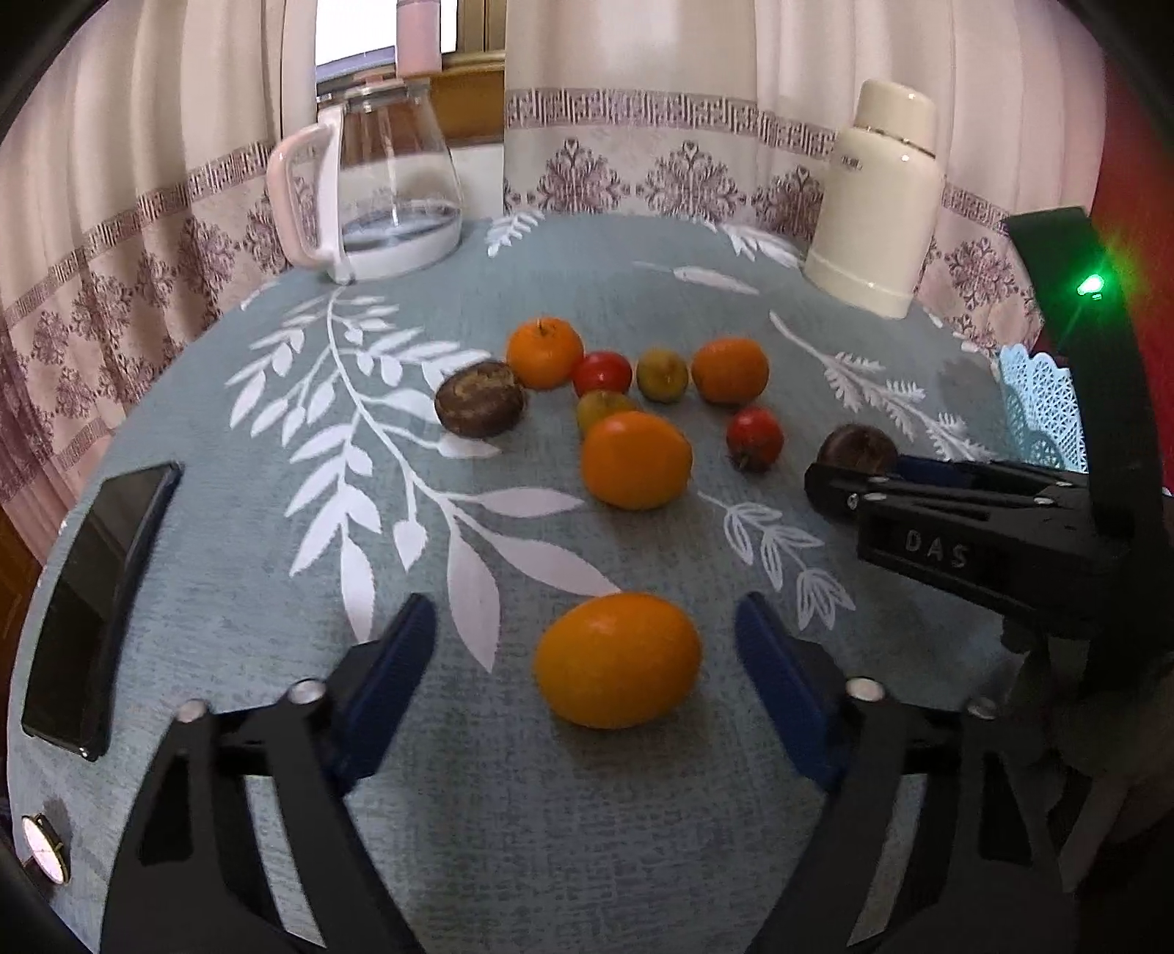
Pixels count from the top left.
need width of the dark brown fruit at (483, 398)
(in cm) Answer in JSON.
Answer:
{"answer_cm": 4.0}
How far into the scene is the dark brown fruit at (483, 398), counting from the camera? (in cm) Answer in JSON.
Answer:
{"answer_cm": 19.2}
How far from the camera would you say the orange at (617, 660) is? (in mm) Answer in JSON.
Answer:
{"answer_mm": 101}
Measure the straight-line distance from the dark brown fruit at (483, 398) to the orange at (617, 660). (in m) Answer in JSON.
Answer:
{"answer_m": 0.131}
